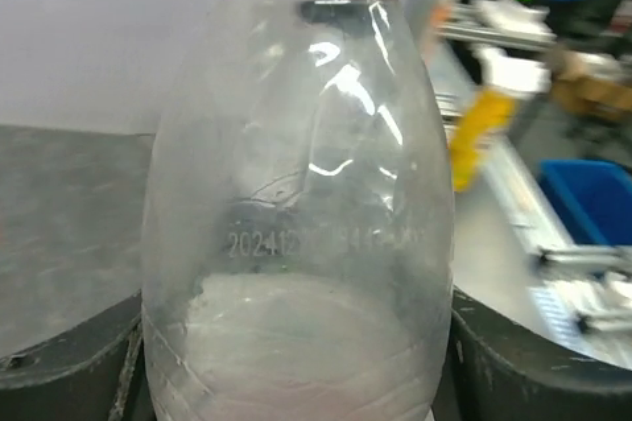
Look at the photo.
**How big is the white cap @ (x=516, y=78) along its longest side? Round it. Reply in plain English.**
Probably 9 cm.

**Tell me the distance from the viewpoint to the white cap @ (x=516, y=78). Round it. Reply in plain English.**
I'd say 71 cm.

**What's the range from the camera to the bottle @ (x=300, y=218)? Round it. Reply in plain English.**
It's roughly 8 cm from the lens.

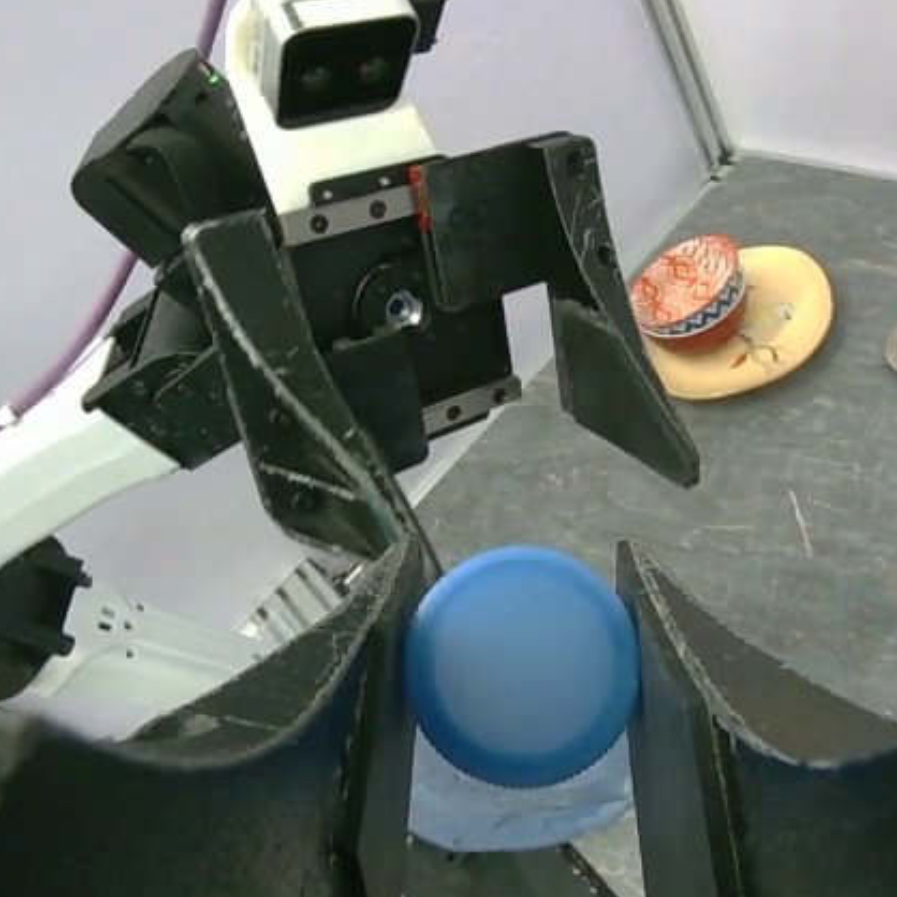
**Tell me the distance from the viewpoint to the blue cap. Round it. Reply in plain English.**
I'd say 11 cm.

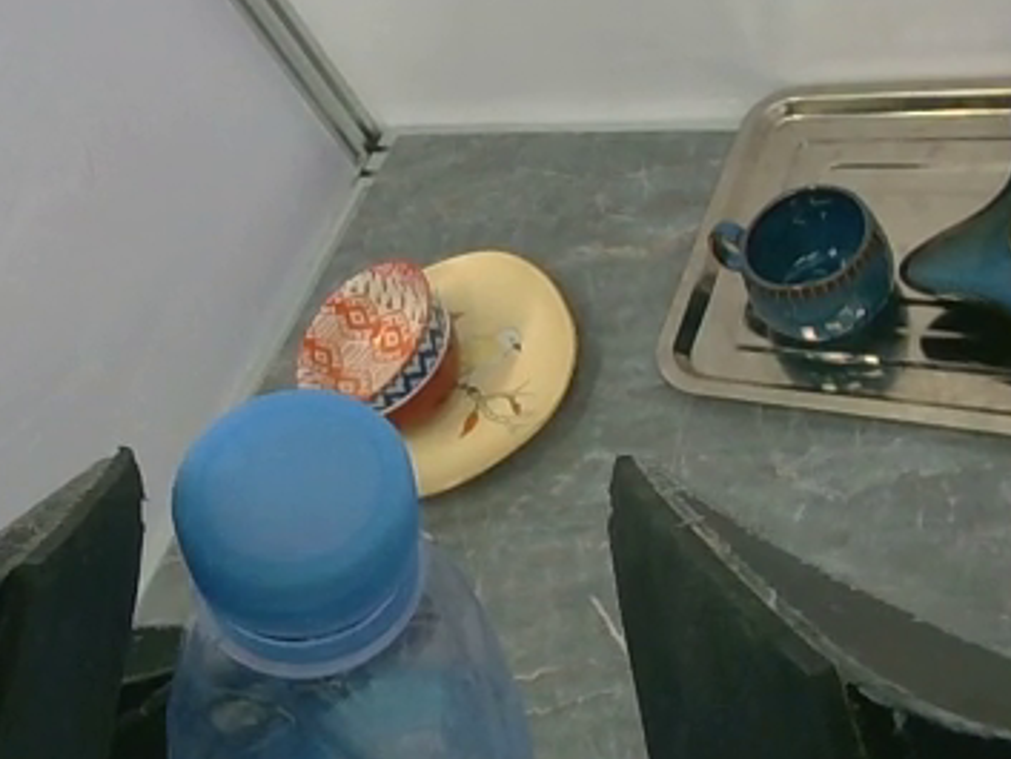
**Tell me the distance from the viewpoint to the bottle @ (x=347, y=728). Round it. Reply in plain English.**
I'd say 18 cm.

